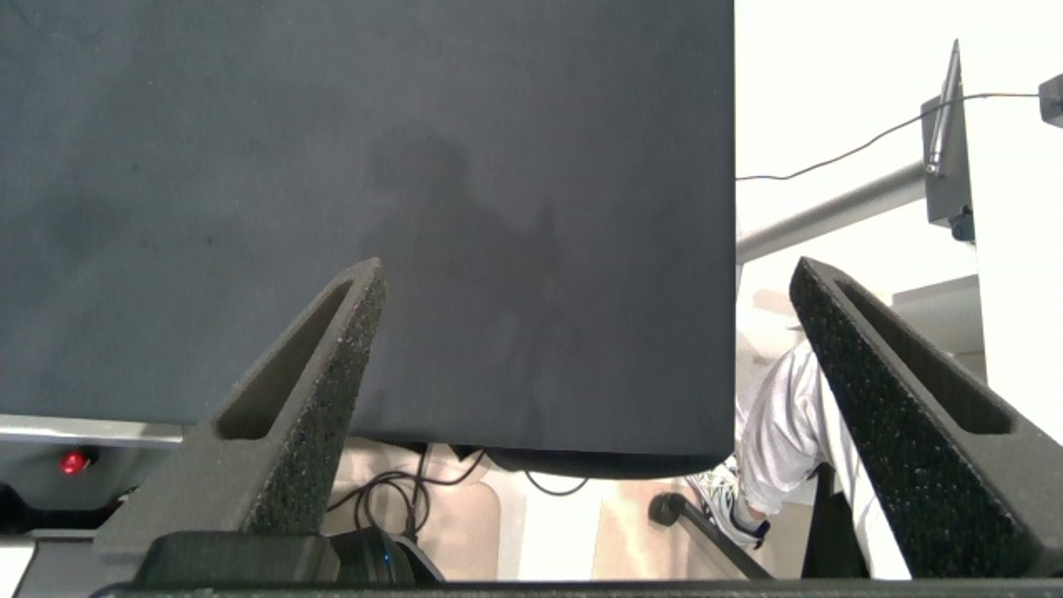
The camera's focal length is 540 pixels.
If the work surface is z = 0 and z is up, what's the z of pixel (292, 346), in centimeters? 25.1 centimetres
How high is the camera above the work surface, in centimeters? 35.3 centimetres
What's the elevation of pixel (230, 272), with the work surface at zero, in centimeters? 0.0 centimetres
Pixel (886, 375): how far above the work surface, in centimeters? 28.3 centimetres
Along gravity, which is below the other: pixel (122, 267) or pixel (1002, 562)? Pixel (122, 267)
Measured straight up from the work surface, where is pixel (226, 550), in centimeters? 28.0 centimetres
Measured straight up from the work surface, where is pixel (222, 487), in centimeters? 27.2 centimetres
